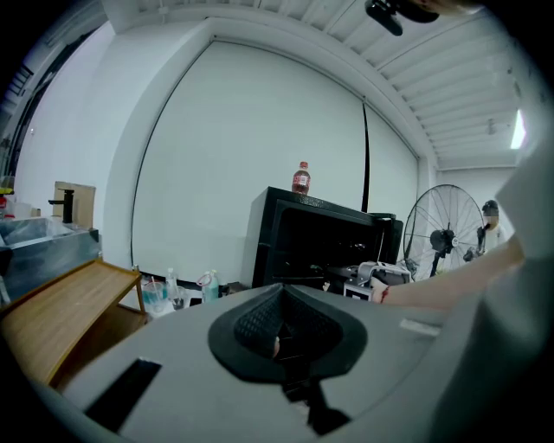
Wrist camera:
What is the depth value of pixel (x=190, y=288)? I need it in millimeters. 720 millimeters
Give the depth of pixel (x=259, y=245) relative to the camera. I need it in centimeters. 24.3 centimeters
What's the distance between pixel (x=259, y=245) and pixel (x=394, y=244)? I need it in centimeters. 37.8 centimeters
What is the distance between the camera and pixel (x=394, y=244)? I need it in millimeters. 304 millimeters
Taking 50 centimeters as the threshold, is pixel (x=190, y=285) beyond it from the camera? yes
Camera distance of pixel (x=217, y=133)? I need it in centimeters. 67.2 centimeters
